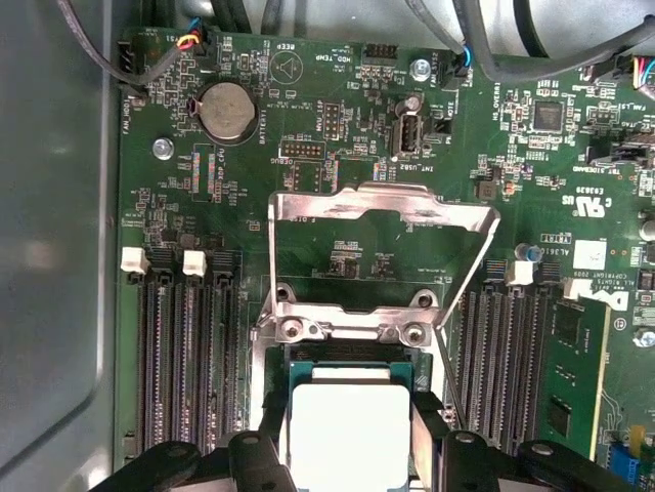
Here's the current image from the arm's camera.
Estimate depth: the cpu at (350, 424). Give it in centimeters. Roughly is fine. About 14cm
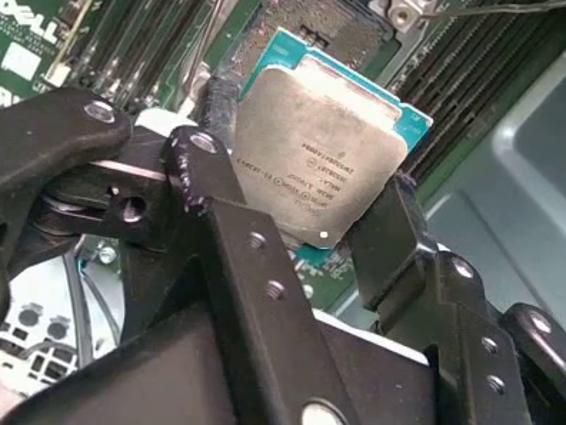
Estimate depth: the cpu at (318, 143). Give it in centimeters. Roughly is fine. About 14cm
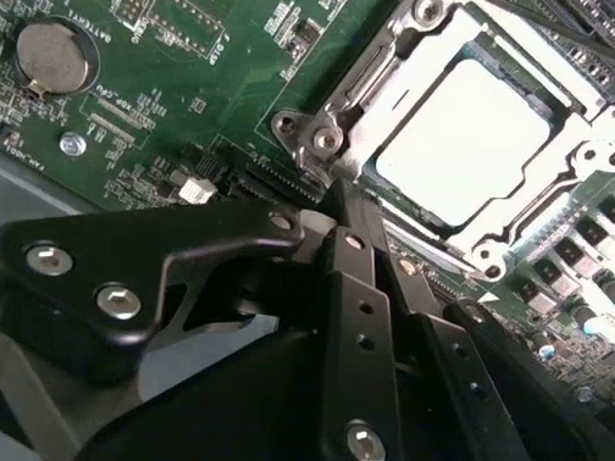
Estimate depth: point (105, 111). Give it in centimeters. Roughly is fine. About 16cm
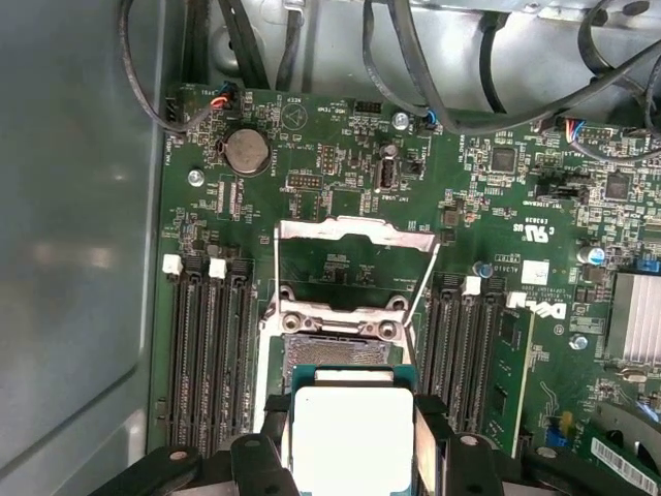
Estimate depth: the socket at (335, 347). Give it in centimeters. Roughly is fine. About 20cm
